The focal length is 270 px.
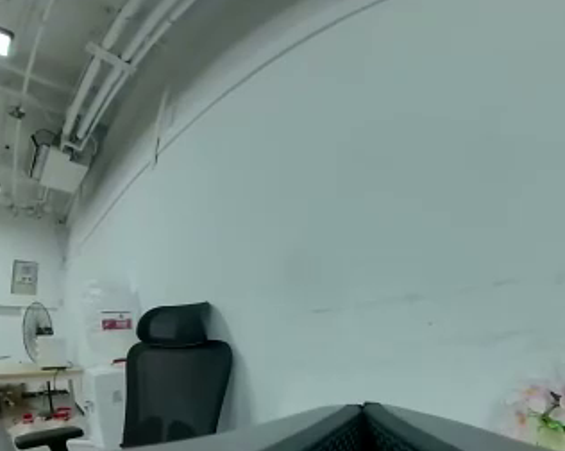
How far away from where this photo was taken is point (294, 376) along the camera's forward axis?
693 mm

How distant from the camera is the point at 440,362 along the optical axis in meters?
0.451

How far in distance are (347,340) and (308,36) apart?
3.824 ft

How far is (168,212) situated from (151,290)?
411 millimetres

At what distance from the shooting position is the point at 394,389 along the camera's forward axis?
502mm

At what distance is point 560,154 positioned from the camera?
1.256 feet

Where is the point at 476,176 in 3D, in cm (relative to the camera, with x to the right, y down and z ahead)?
(41.7, -12.8, 50.3)

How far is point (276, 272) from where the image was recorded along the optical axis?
82.7cm

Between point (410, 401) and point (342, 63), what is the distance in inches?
40.98

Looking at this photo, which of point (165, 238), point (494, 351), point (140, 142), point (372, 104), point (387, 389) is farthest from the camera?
point (140, 142)

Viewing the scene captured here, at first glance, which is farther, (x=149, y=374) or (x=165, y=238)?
(x=165, y=238)

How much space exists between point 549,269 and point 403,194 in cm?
37.3

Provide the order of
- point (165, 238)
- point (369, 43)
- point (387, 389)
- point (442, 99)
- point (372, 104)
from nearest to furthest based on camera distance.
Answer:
point (387, 389) → point (442, 99) → point (372, 104) → point (369, 43) → point (165, 238)

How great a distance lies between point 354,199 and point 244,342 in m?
0.573

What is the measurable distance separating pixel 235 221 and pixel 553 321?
3.248ft

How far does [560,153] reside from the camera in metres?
0.383

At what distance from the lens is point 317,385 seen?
0.637 meters

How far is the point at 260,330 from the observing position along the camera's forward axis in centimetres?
81.9

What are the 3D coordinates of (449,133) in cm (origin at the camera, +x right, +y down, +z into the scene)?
(38.6, -24.2, 57.1)

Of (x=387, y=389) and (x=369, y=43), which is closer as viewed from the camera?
(x=387, y=389)

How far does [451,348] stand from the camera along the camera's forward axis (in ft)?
1.458

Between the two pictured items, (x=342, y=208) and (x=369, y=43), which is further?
(x=369, y=43)

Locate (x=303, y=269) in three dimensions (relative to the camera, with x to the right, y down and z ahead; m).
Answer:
(0.055, 0.122, 0.761)
